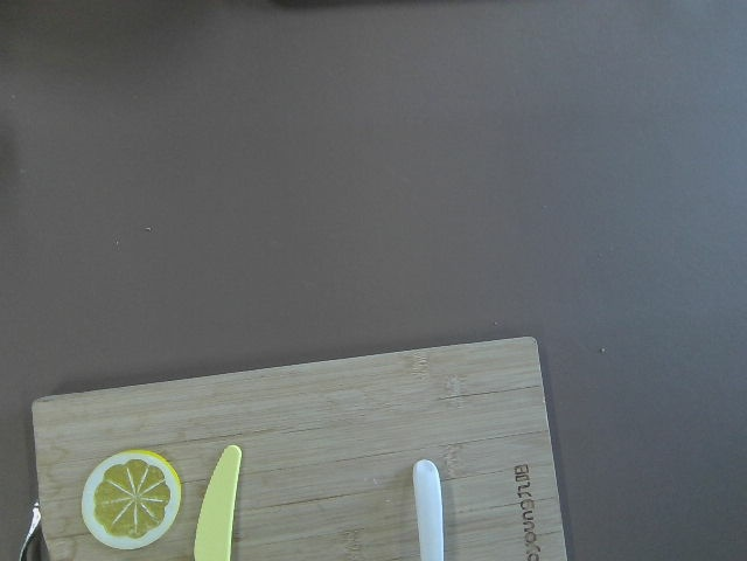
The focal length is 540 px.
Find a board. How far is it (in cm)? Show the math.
Pixel: (333, 433)
Edge pixels: (41, 503), (551, 448)
Apparent span = sqrt((551 - 41)^2 + (503 - 448)^2) = 513 px
True span ≈ 32.6 cm
Depth = focal length * true span / apparent span = 540 * 32.6 / 513 = 34.3 cm
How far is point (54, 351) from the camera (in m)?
0.354
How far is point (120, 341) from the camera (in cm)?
35.9
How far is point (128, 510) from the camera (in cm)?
33.0
